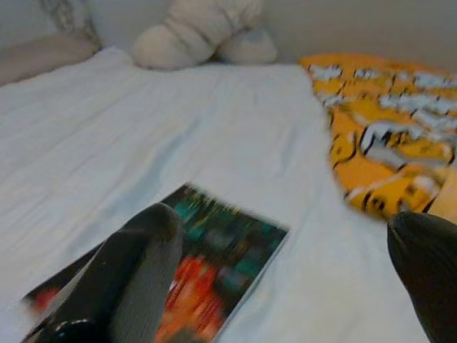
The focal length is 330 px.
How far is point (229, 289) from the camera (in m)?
0.295
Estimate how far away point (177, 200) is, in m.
0.392
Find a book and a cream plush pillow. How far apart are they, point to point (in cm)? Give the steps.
Book: pixel (230, 244), depth ~ 34.0 cm
Cream plush pillow: pixel (199, 27), depth ~ 102.0 cm
Difference in the image plane ~ 57.9 cm
Depth difference = 102.0 - 34.0 = 68.0 cm
Straight-line distance = sqrt(difference in the image plane**2 + depth difference**2) = sqrt(57.9**2 + 68.0**2) = 89.3 cm
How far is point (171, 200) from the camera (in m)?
0.390
